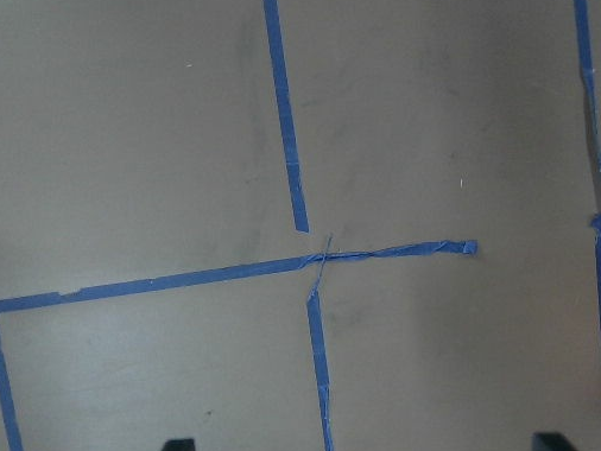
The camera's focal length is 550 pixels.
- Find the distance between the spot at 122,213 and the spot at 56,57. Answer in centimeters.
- 12.0 centimetres
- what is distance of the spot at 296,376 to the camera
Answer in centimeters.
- 43.2 centimetres
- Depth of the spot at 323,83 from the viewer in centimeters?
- 41.6 centimetres
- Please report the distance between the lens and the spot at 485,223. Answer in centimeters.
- 42.9 centimetres
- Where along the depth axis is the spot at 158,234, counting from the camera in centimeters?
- 41.9 centimetres
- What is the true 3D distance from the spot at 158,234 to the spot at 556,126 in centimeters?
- 31.7 centimetres
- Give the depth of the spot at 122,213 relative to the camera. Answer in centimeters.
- 41.7 centimetres
